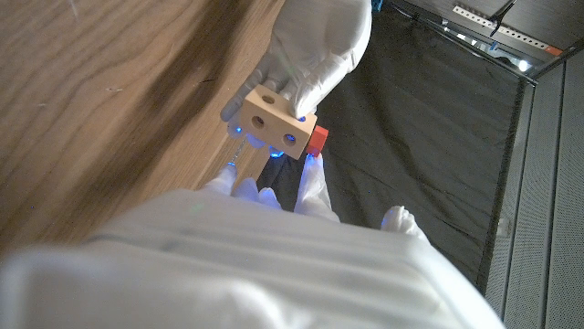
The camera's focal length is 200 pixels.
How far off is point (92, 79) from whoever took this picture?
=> approximately 6.0 in
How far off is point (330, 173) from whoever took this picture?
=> approximately 28.7 in
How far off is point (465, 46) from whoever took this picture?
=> approximately 36.4 in
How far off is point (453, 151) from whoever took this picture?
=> approximately 31.0 in
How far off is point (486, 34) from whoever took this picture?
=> approximately 63.1 in
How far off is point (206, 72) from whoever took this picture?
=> approximately 10.1 in
